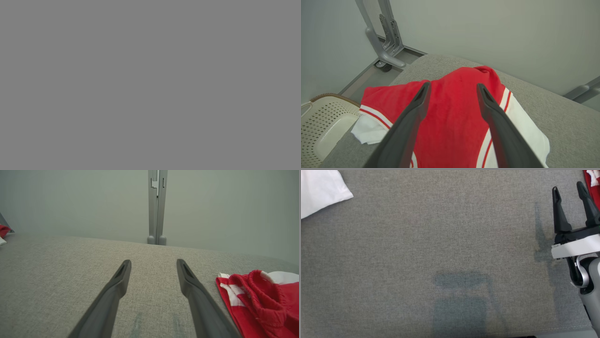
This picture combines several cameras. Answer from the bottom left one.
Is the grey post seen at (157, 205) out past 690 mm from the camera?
no

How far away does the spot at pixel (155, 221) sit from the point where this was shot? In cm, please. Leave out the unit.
53.6

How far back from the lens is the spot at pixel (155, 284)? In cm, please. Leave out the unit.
19.1

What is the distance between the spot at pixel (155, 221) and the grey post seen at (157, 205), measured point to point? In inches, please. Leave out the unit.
2.8

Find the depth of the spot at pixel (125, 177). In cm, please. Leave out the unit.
44.7

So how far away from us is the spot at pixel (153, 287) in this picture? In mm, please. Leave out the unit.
185

